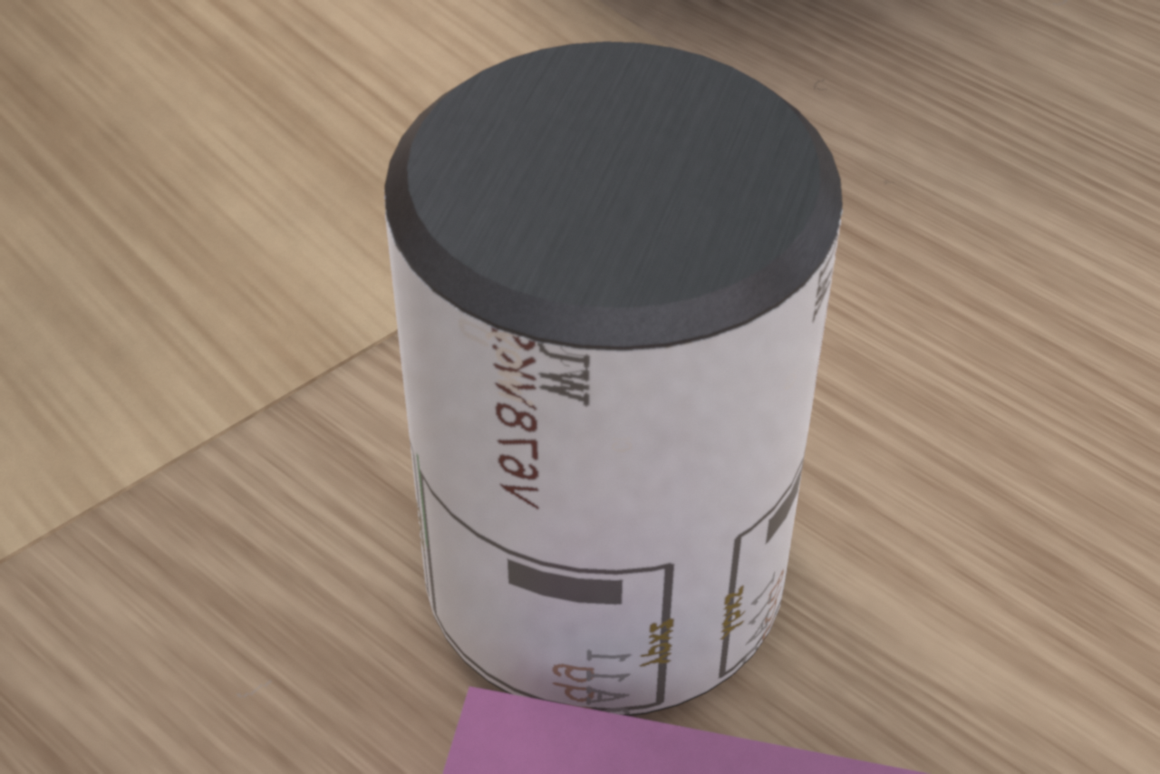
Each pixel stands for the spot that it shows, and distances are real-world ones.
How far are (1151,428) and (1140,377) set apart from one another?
0.052 feet

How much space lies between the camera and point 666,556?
285 mm

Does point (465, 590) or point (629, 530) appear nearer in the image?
point (629, 530)

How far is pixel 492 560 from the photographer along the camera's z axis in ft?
0.964

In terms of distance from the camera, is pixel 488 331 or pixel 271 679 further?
pixel 271 679

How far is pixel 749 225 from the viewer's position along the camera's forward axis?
258mm

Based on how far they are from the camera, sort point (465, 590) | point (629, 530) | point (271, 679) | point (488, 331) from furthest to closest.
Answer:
point (271, 679)
point (465, 590)
point (629, 530)
point (488, 331)

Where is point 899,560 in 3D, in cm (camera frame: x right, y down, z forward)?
(6.7, 3.6, 35.1)

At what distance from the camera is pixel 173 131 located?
44.5cm

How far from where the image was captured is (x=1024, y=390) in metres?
0.384

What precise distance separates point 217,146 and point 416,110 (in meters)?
0.054

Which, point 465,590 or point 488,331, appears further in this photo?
point 465,590

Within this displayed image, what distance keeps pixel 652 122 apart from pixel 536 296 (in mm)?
45

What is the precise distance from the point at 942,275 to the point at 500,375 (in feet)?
0.611

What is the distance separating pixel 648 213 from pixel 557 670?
9.6 centimetres

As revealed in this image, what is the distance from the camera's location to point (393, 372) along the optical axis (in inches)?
15.25

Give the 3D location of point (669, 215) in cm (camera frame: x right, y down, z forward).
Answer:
(1.4, -2.7, 25.9)

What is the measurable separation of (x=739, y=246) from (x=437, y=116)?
0.188 feet

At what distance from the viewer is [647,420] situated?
0.258 meters

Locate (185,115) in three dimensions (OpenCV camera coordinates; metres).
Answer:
(-0.106, -0.073, 0.450)

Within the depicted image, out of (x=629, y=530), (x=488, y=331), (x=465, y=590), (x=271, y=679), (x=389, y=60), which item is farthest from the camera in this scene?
(x=389, y=60)

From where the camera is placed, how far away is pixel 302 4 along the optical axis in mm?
485

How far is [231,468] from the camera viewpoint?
0.368 metres
